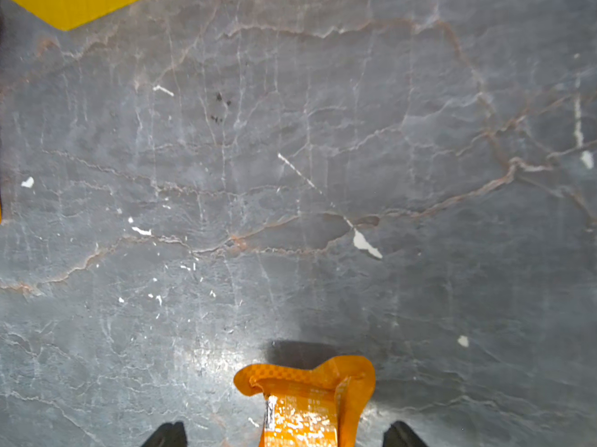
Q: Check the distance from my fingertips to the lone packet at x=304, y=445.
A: Approximately 4.3 cm
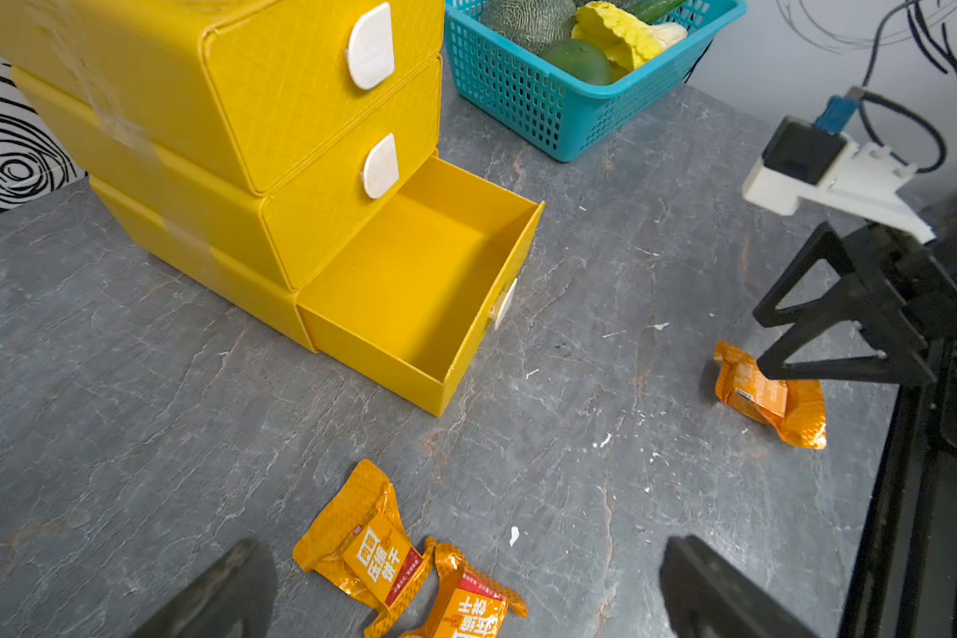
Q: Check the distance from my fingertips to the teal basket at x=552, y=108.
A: Approximately 44.8 cm
